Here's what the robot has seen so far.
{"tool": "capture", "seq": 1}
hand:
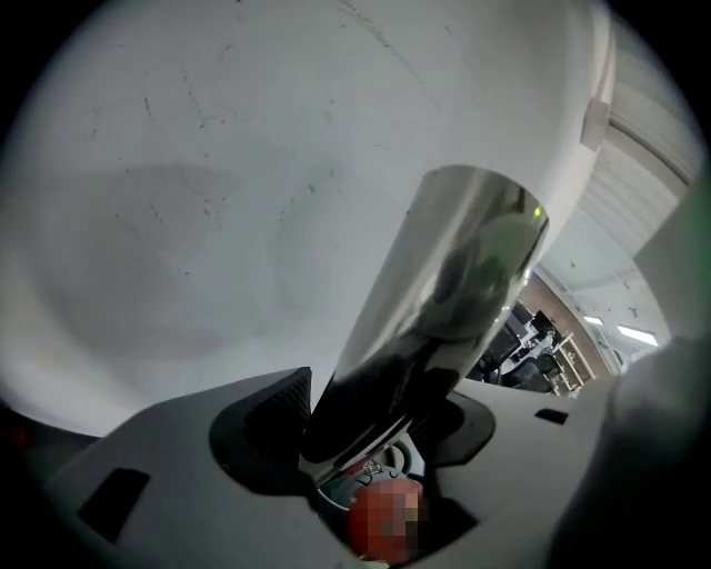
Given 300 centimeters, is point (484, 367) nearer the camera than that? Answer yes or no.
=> yes
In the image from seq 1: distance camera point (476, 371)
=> ~132 centimeters
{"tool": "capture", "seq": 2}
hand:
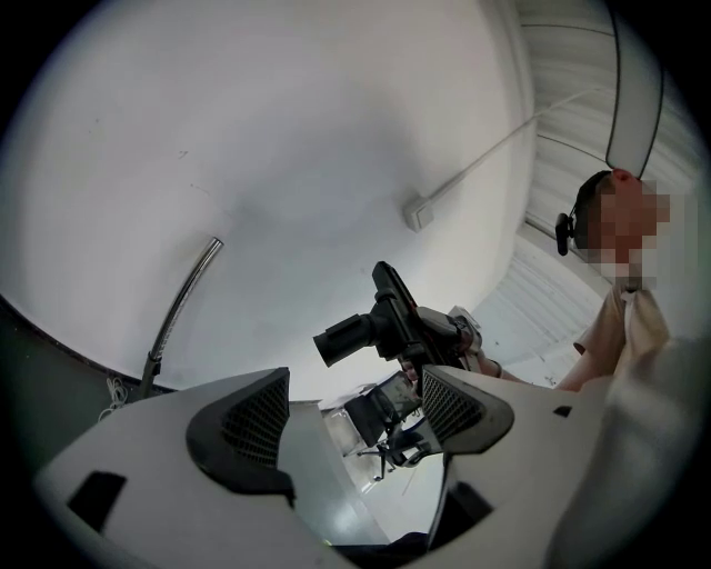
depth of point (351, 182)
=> ~39 centimeters
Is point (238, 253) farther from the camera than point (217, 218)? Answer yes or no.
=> yes
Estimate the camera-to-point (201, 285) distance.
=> ~35 centimeters
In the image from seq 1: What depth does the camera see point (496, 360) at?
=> ~127 centimeters
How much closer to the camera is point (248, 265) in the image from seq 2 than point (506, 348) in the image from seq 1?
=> 89 centimeters
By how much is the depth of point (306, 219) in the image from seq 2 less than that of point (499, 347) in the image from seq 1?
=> 92 centimeters
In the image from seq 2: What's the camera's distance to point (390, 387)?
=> ~164 centimeters
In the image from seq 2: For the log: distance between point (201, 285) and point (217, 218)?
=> ~19 centimeters
